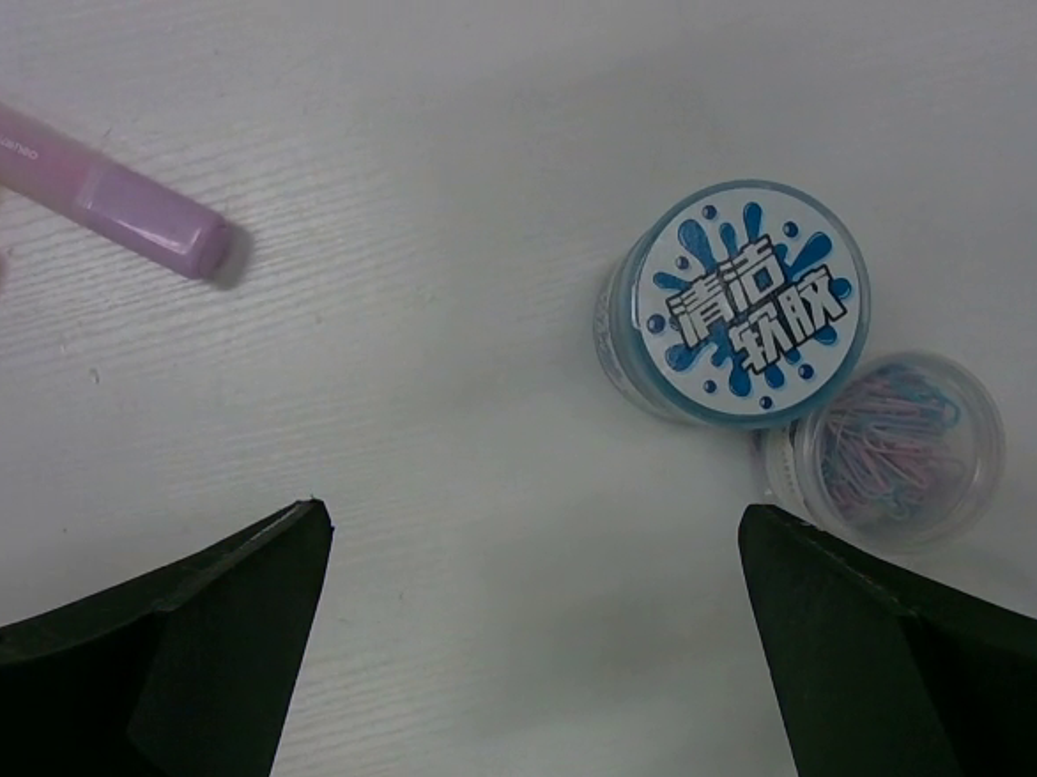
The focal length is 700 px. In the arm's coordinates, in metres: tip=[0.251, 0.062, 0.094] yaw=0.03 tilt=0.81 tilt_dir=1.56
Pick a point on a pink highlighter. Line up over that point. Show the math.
Pink highlighter: pixel (23, 154)
Spot straight below the gripper: (525, 468)
Gap right in the image ≈ -0.162 m
Gap up in the image ≈ 0.105 m
Image right, in the arm's axes = (cos(yaw), sin(yaw)) = (cos(0.03), sin(0.03)) = (1.000, 0.030)
Image up, in the arm's axes = (-sin(yaw), cos(yaw)) = (-0.030, 1.000)
Move = gap right · image right + gap up · image up = -0.162 · (1.000, 0.030) + 0.105 · (-0.030, 1.000) = (-0.165, 0.100) m
Target = tip + move = (0.251, 0.062) + (-0.165, 0.100) = (0.086, 0.162) m
Length of the move = √((-0.165)² + 0.100²) = 0.193 m
Lined up before the move (within 0.02 m)? 0.193 ≥ 0.02, so no
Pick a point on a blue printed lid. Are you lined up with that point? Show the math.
Blue printed lid: pixel (751, 287)
Spot straight below the gripper: (525, 468)
Gap right in the image ≈ 0.058 m
Gap up in the image ≈ 0.053 m
Image right, in the arm's axes = (cos(yaw), sin(yaw)) = (cos(0.03), sin(0.03)) = (1.000, 0.030)
Image up, in the arm's axes = (-sin(yaw), cos(yaw)) = (-0.030, 1.000)
Move = gap right · image right + gap up · image up = 0.058 · (1.000, 0.030) + 0.053 · (-0.030, 1.000) = (0.056, 0.055) m
Target = tip + move = (0.251, 0.062) + (0.056, 0.055) = (0.307, 0.117) m
Length of the move = √(0.056² + 0.055²) = 0.078 m
Lined up (within 0.02 m)? 0.078 ≥ 0.02, so no
